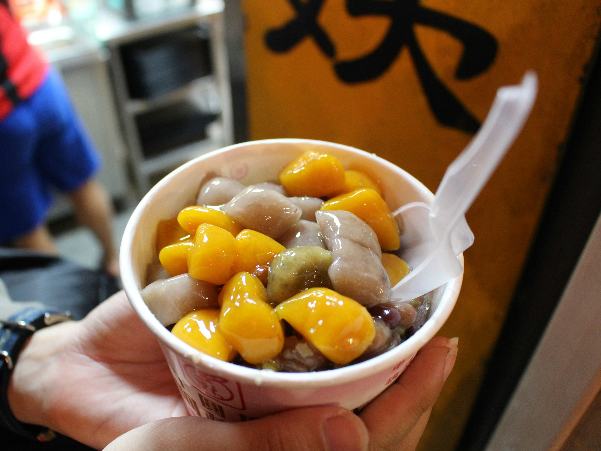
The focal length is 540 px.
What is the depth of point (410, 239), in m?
0.24
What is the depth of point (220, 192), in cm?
24.5
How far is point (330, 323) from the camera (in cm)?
18.8
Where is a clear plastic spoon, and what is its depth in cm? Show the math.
Location: (456, 195)
Endpoints: (399, 300), (532, 71)
Size in the image = sqrt((532 - 399)**2 + (300 - 71)**2) = 265 px
Actual size ~ 9.0 cm
Distance = focal length * actual size / size in the image = 540 * 9.0 / 265 = 18.3 cm
